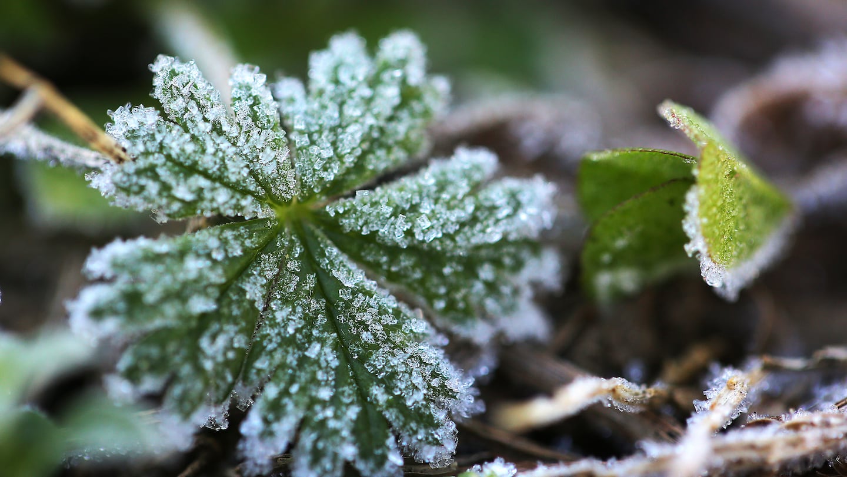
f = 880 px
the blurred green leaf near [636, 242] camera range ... 6.6 cm.
